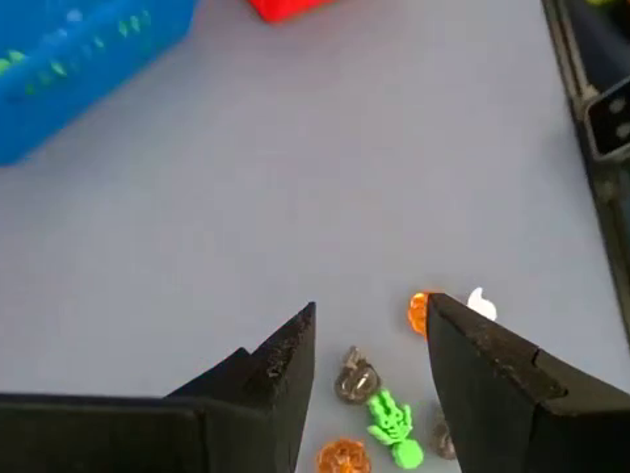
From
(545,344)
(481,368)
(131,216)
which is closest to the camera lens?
(481,368)

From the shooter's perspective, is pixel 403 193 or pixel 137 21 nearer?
pixel 137 21

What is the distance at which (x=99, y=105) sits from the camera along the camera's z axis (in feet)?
0.717

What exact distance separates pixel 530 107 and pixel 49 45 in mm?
285

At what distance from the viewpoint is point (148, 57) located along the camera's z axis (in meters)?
0.228

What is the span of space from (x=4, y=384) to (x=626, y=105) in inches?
14.06

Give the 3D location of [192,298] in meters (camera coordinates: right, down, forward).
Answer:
(-0.057, 0.029, 0.198)

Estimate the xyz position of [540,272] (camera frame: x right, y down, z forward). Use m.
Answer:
(0.134, 0.021, 0.249)

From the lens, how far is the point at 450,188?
25.3 centimetres

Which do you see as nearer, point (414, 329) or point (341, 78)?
point (414, 329)

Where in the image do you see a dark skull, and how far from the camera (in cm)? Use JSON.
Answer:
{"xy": [356, 379], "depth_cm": 18.5}

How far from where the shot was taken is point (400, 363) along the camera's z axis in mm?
211

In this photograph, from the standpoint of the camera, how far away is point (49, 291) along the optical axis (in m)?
0.185

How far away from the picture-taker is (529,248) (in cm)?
25.3

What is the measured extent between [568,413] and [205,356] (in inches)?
6.45

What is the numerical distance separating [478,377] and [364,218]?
0.163 m

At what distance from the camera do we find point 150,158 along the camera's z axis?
0.708 ft

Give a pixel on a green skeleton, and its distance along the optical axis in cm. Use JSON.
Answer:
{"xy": [394, 427], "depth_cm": 18.7}

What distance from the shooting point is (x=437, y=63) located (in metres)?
0.286
